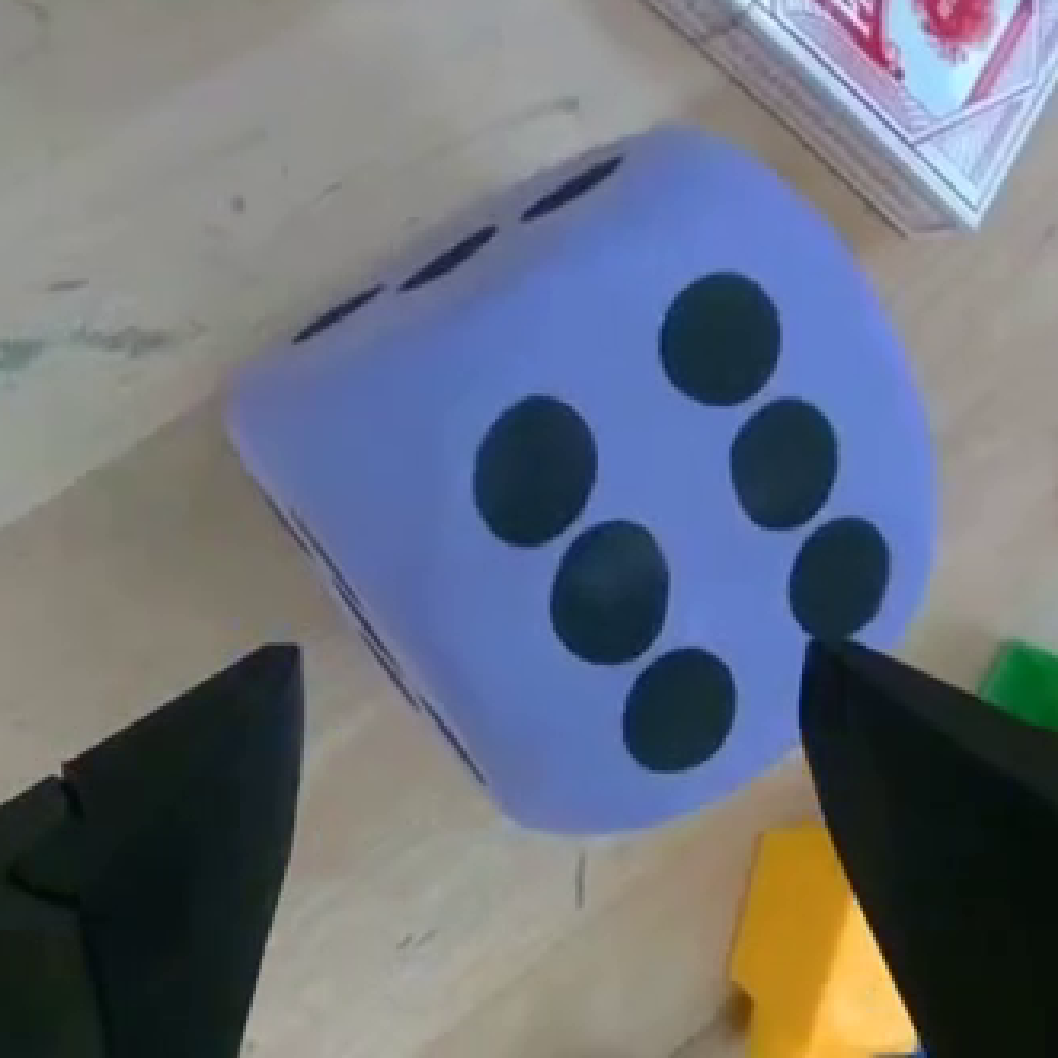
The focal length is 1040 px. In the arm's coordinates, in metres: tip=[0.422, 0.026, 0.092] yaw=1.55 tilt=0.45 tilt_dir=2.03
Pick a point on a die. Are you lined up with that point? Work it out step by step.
Die: at (621, 548)
Going straight down, the gripper lands at: (498, 642)
Gap right in the image: about 0.016 m
Gap up in the image: about 0.009 m
Image right, in the arm's axes = (cos(yaw), sin(yaw)) = (cos(1.55), sin(1.55)) = (0.021, 1.000)
Image up, in the arm's axes = (-sin(yaw), cos(yaw)) = (-1.000, 0.021)
Move = gap right * image right + gap up * image up = 0.016 * (0.021, 1.000) + 0.009 * (-1.000, 0.021) = (-0.009, 0.016) m
New position = tip + move = (0.422, 0.026) + (-0.009, 0.016) = (0.413, 0.042) m
Distance to move = sqrt((-0.009)^2 + 0.016^2) = 0.018 m
Lined up (within 0.02 m)? 0.018 < 0.02, so yes
